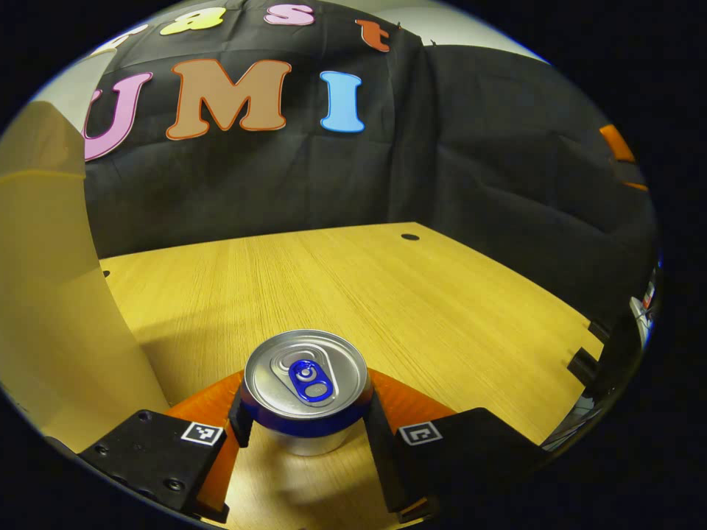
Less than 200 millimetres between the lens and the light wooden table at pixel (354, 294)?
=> No
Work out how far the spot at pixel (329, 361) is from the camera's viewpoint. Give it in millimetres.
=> 108 millimetres, roughly.
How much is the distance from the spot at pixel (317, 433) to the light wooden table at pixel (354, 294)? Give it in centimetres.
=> 30.0 centimetres
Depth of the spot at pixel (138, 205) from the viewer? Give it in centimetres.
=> About 38.6 centimetres.
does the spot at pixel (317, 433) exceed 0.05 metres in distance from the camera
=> Yes
